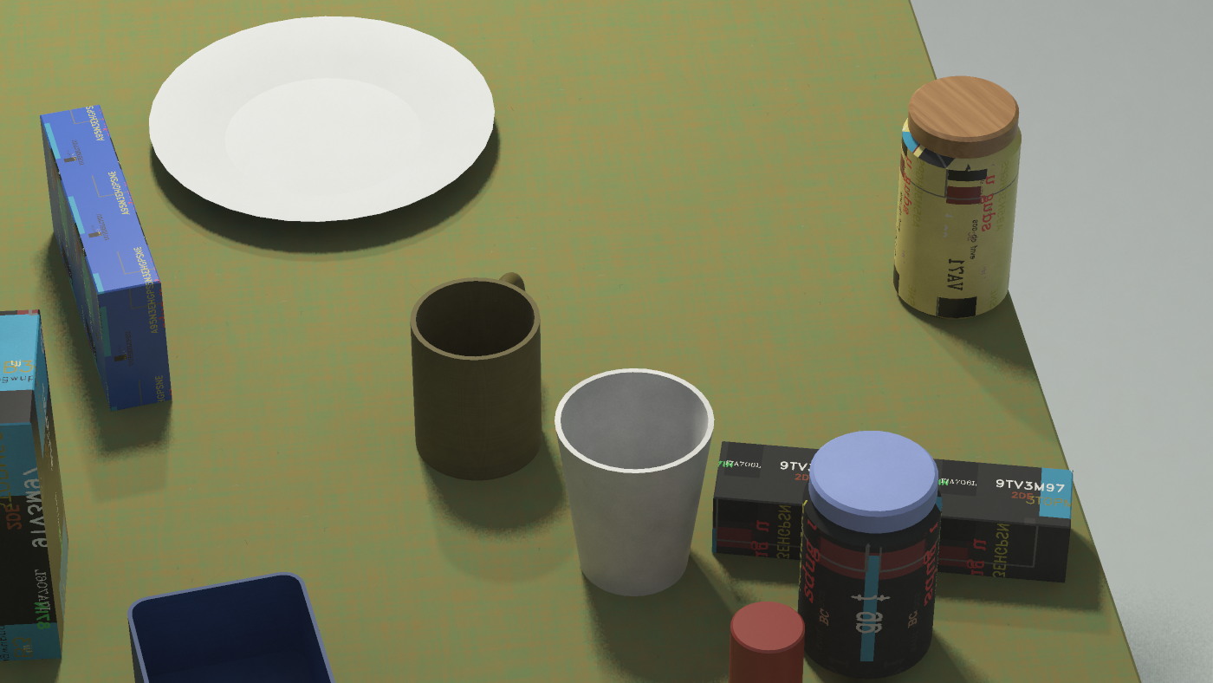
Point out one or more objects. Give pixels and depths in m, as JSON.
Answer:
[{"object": "plate", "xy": [321, 119], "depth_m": 2.309}, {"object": "cup", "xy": [633, 475], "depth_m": 1.920}]

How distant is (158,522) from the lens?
6.678ft

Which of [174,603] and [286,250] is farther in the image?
[286,250]

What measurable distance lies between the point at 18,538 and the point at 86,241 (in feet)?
0.792

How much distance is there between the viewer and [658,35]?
7.822 feet

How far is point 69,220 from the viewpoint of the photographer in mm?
2122

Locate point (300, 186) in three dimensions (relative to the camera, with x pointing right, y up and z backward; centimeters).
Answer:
(-18.3, 9.2, -225.7)

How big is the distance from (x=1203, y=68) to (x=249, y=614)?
191.3 centimetres

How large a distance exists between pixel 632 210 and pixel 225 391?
28.2 cm

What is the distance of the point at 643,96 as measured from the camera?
2334 mm

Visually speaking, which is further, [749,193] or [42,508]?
[749,193]

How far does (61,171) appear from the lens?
2.134 meters

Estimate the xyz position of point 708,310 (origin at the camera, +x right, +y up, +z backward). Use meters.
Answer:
(0.059, 0.018, -2.173)

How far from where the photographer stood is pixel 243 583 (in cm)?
191.8

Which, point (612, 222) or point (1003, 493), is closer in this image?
point (1003, 493)

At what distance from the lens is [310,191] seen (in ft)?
7.391

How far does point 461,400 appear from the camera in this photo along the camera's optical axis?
202.5 cm

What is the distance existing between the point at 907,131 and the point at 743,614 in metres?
0.363
